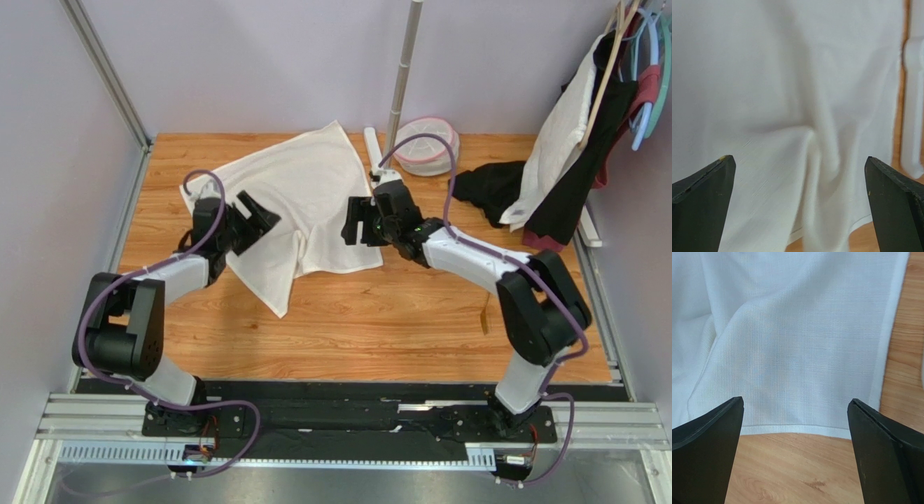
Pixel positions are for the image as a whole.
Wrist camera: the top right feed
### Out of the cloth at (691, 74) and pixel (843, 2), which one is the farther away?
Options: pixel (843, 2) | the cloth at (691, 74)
pixel (843, 2)

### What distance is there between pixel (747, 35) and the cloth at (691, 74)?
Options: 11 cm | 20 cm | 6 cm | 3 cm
6 cm

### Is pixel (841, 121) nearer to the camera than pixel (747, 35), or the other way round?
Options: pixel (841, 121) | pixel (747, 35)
pixel (747, 35)

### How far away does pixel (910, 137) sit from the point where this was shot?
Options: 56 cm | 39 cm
39 cm

